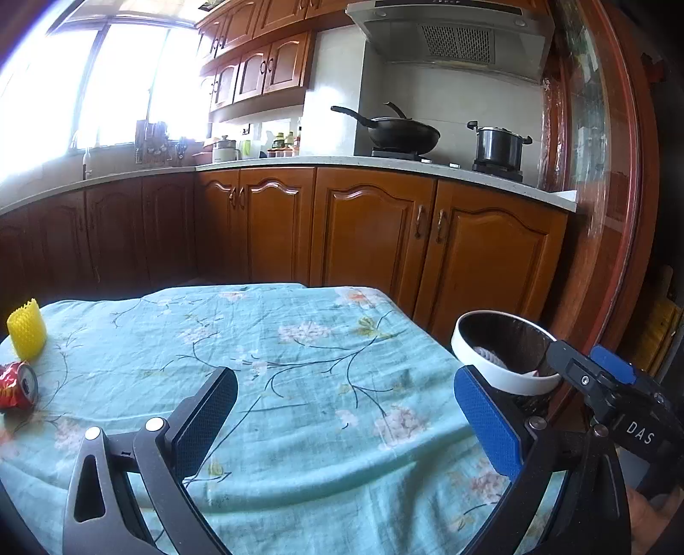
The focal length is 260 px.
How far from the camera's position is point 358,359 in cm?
33.0

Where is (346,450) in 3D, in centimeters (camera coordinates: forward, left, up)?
(20.5, 0.1, -14.0)

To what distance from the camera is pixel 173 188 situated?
1.191 m

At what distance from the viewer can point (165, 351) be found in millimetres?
287

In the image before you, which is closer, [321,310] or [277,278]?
[321,310]

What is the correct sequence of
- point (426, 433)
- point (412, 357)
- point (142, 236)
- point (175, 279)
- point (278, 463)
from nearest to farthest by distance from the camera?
point (278, 463) < point (426, 433) < point (412, 357) < point (142, 236) < point (175, 279)

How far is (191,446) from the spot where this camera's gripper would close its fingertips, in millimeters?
85

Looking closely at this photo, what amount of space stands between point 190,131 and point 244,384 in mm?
2306

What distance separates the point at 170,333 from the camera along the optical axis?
1.069 ft

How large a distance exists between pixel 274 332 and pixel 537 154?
4.707 ft

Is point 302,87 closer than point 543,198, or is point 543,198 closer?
point 543,198

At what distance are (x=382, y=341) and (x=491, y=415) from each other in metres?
0.296

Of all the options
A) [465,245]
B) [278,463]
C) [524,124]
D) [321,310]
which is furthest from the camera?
[524,124]

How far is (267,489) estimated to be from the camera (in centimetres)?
15.6

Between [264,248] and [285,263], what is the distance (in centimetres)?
14.0

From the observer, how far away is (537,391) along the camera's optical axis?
261 mm

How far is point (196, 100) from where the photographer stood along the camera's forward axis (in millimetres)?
1458

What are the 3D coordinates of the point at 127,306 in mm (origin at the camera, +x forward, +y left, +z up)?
(364, 406, -26)

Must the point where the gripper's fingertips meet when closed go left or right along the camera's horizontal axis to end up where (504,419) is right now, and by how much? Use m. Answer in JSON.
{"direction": "right", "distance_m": 0.053}

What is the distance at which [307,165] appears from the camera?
94.8 centimetres

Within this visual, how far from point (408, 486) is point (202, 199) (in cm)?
160.2

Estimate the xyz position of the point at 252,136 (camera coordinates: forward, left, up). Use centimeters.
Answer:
(166.2, 71.5, 119.0)

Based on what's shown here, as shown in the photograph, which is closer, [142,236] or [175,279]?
[142,236]

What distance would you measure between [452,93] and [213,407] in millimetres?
1572

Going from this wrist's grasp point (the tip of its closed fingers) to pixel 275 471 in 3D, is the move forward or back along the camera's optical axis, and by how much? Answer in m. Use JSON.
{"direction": "forward", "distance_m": 0.045}

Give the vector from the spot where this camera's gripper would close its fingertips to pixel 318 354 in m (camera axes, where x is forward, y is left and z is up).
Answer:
(0.203, 0.036, -0.046)

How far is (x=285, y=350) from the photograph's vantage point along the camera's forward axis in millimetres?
333
